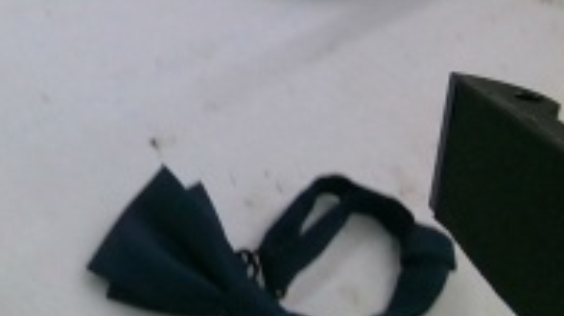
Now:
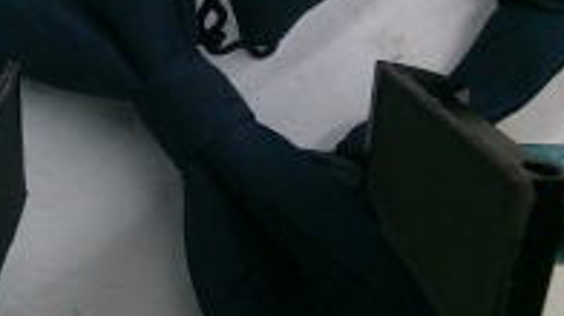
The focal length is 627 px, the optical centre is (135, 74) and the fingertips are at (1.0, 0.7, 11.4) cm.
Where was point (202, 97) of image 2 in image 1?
[258, 302]
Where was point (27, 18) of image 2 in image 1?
[155, 268]
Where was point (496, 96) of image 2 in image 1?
[411, 305]
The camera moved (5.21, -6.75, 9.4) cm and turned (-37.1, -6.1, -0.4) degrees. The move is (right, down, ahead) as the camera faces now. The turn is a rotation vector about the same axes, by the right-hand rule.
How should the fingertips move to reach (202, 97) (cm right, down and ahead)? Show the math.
Same point in image 1: (258, 302)
Lens distortion: small
Corrected for the turn = (258, 302) rotated by (37.1, 6.1, 0.4) degrees = (328, -118)
Disparity in y = -118 − 97 = -215 px
Pixels from centre = -118 − 74 = -192 px
Depth = (focal length × move down − pixels from centre × move ahead) / disparity = (627 × (-6.75) − (-192) × 9.4) / (-215) = (-4232.25 − (-1804.8)) / (-215) = -2427.45 / (-215) = 11.3 cm
Right of the camera = (x − centre x) × depth / focal length = (202 − 135) × 11.3 / 627 = 1.2 cm
Down from the camera = (y − centre y) × depth / focal length = (97 − 74) × 11.3 / 627 = 0.4 cm
Offset = (right, down, depth) − fingertips = (1.2, 0.4, 11.3) − (1.0, 0.7, 11.4) = (0.2, -0.3, -0.1) cm
Would closing now pinch that exact spot? yes
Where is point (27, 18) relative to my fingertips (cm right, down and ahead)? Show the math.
Same point in image 1: (155, 268)
Lens distortion: small
Corrected for the turn = (155, 268) rotated by (37.1, 6.1, 0.4) degrees = (226, -153)
Disparity in x = 226 − 27 = 199 px
Pixels from centre = 226 − 135 = 91 px
Depth = (focal length × move right − pixels from centre × move ahead) / disparity = (627 × 5.21 − 91 × 9.4) / 199 = (3266.67 − 855.4) / 199 = 2411.27 / 199 = 12.1 cm
Right of the camera = (x − centre x) × depth / focal length = (27 − 135) × 12.1 / 627 = -2.1 cm
Down from the camera = (y − centre y) × depth / focal length = (18 − 74) × 12.1 / 627 = -1.1 cm
Offset = (right, down, depth) − fingertips = (-2.1, -1.1, 12.1) − (1.0, 0.7, 11.4) = (-3.1, -1.8, 0.7) cm
Would closing now pinch that exact spot? maybe
